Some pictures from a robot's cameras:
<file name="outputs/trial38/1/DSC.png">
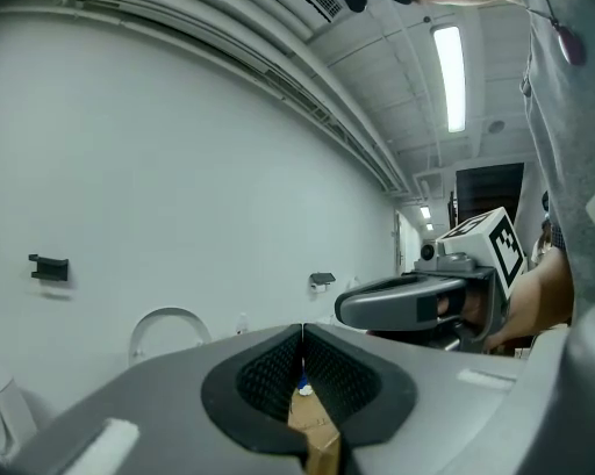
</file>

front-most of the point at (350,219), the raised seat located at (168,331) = the raised seat located at (168,331)
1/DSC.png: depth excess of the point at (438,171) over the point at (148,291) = 5.1 feet
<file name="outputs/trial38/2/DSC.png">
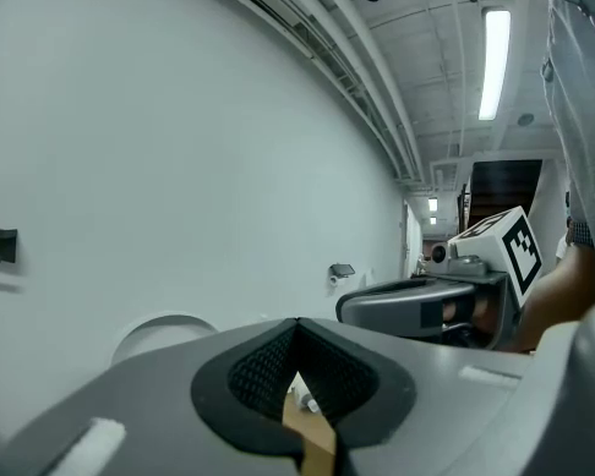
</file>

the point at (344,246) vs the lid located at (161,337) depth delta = 3.8 feet
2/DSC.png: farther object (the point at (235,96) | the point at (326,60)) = the point at (326,60)
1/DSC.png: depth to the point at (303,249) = 4.8 feet
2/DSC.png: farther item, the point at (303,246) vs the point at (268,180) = the point at (303,246)
